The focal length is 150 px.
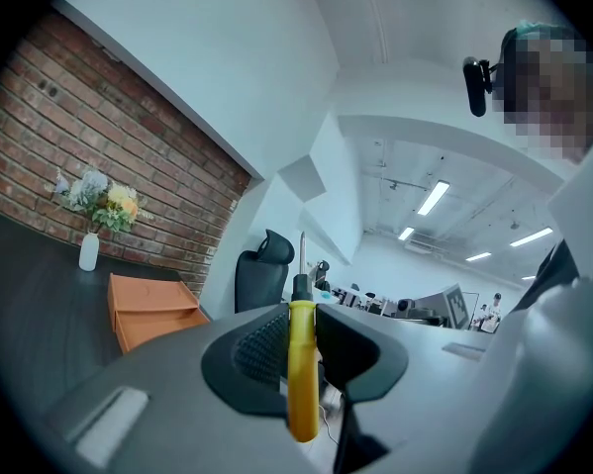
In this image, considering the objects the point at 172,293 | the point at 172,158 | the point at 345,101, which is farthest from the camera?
the point at 345,101

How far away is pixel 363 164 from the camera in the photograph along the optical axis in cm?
239.4

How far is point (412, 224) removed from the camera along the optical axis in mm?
3505

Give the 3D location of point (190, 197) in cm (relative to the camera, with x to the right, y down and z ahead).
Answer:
(-50.7, -18.8, 61.8)

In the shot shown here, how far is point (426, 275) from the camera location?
12.708ft

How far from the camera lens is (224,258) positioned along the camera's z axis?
0.785m

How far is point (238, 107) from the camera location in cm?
52.2

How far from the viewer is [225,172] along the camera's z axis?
0.728 m

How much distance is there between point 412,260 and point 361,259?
5.662 feet

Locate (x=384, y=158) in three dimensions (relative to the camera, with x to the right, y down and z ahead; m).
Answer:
(1.430, -1.274, 2.046)

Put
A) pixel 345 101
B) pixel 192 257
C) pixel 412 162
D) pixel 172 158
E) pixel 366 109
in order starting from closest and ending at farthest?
pixel 172 158, pixel 192 257, pixel 366 109, pixel 345 101, pixel 412 162

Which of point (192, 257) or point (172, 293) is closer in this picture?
point (172, 293)

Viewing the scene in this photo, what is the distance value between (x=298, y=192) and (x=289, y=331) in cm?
99.2

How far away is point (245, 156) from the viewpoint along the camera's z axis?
661 millimetres

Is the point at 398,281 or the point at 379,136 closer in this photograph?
the point at 379,136

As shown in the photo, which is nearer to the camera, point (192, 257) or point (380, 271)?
point (192, 257)

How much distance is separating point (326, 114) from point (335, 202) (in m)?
1.144

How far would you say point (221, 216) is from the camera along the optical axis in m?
0.797

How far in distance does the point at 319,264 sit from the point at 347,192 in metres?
1.245

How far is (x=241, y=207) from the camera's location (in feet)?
2.768

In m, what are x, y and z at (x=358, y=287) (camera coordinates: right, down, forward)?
(2.087, 1.705, 4.657)

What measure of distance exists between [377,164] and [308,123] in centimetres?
202.1

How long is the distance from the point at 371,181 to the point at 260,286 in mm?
2986
